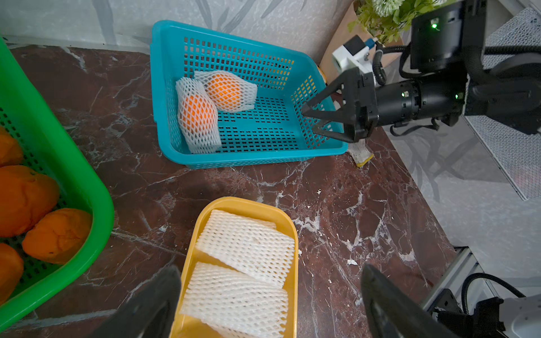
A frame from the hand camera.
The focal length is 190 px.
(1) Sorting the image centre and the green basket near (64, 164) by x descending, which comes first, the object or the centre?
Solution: The centre.
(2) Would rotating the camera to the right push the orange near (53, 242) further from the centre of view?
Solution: Yes.
